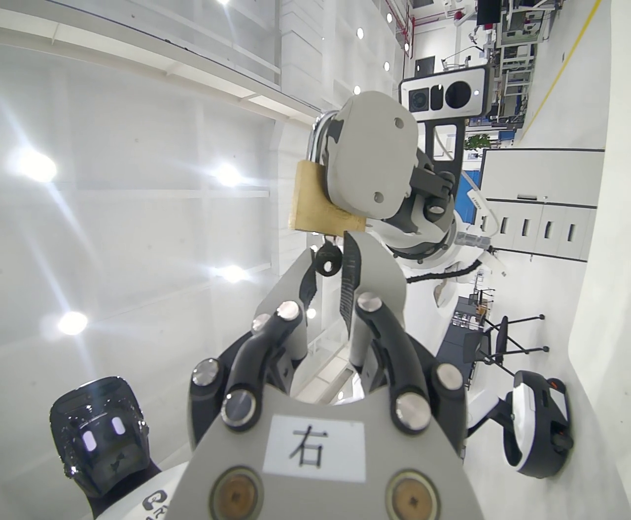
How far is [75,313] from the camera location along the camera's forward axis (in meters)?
2.510

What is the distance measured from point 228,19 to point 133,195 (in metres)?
3.038

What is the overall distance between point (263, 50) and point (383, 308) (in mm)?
5197

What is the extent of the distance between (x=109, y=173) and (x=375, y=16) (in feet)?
21.689

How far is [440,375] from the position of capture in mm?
66

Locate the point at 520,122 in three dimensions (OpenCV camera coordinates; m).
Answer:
(3.976, -2.537, 4.473)

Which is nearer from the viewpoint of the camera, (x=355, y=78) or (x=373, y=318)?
(x=373, y=318)

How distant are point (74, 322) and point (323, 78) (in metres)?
5.551

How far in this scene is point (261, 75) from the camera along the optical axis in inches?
151.60

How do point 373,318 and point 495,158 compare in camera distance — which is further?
point 495,158

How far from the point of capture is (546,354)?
190.6cm

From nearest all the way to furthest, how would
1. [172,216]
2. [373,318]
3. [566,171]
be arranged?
[373,318] < [566,171] < [172,216]

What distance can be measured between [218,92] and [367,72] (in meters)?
4.033

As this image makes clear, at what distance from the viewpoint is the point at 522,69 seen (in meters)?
4.005

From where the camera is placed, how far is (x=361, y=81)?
5344 millimetres

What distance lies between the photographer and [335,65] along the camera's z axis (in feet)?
15.458

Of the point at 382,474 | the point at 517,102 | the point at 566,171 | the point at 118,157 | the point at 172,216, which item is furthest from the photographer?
the point at 517,102

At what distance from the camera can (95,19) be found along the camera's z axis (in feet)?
6.028

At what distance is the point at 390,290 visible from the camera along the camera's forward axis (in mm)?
97

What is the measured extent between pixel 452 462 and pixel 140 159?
377.8 cm

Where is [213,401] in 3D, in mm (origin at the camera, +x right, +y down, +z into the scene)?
(-30, 42, 63)

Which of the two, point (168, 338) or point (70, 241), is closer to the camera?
point (70, 241)

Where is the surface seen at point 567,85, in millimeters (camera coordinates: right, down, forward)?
(2850, -1915, 2456)
